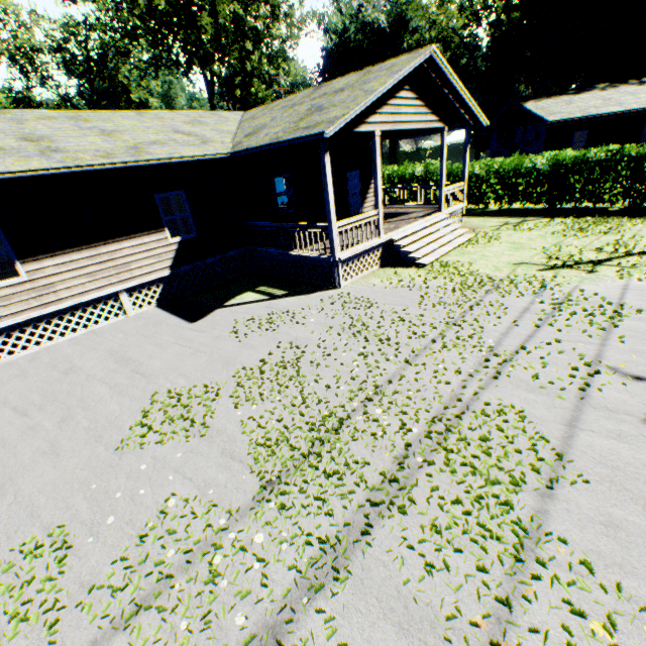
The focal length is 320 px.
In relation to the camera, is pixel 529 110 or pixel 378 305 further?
pixel 529 110

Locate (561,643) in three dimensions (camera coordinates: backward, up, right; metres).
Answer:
(-2.67, -2.65, 1.97)

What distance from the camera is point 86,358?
332 inches

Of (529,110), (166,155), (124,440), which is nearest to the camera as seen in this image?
(124,440)

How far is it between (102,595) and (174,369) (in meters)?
4.48

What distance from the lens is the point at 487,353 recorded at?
6426mm

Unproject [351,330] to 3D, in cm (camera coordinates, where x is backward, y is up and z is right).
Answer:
(-800, -19, 71)

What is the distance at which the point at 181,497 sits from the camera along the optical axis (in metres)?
4.34

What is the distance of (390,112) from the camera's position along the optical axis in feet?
34.7

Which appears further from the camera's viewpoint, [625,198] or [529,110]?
[529,110]

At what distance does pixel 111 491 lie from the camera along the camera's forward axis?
15.1 feet

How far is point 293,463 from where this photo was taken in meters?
4.58

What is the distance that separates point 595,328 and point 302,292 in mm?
7685

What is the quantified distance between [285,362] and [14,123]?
11.8m

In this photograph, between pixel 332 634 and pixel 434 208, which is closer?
pixel 332 634

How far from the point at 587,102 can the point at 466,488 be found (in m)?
33.9

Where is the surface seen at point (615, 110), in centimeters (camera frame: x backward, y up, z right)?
(-2306, 1517, 2086)

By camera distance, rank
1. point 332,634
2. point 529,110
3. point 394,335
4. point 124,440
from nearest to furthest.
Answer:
1. point 332,634
2. point 124,440
3. point 394,335
4. point 529,110

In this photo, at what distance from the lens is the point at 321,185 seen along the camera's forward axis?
51.8ft

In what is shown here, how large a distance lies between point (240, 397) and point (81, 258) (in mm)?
7278

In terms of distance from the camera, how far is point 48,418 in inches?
249

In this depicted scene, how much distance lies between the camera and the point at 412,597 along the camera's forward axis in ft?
10.1

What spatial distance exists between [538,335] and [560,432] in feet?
9.31
